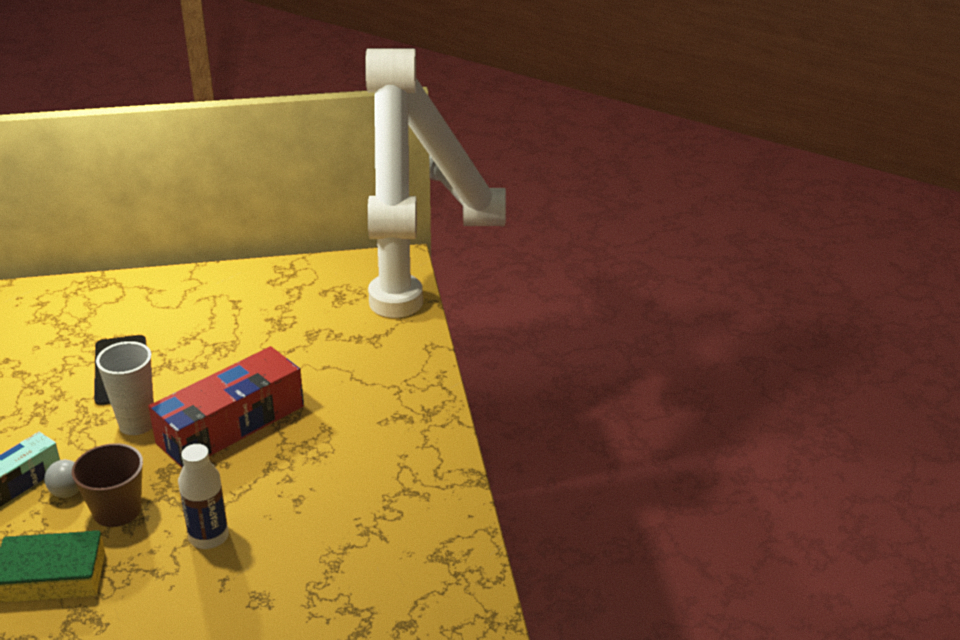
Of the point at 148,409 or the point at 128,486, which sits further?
the point at 148,409

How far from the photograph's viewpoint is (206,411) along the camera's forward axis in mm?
1628

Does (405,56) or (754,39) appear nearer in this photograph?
(405,56)

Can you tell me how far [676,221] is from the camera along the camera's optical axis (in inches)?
134.30

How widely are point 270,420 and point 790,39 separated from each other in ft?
7.992

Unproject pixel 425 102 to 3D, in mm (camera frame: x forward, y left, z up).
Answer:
(1861, 82, 326)

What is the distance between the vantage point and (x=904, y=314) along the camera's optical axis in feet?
10.022

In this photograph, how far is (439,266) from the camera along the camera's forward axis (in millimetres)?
3218

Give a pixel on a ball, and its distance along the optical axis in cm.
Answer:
[61,479], 156.3 cm

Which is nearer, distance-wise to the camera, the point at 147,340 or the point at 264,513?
the point at 264,513

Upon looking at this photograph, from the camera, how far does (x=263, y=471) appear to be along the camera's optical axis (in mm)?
1635

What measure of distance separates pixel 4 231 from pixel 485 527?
0.966m

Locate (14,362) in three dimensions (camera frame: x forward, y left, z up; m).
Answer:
(1.824, 0.684, -0.062)

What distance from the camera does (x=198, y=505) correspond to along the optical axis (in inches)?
58.21

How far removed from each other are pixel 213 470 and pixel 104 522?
7.03 inches

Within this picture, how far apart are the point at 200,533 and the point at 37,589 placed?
0.636ft

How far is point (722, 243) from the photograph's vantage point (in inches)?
130.68

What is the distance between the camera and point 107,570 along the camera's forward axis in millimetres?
1491
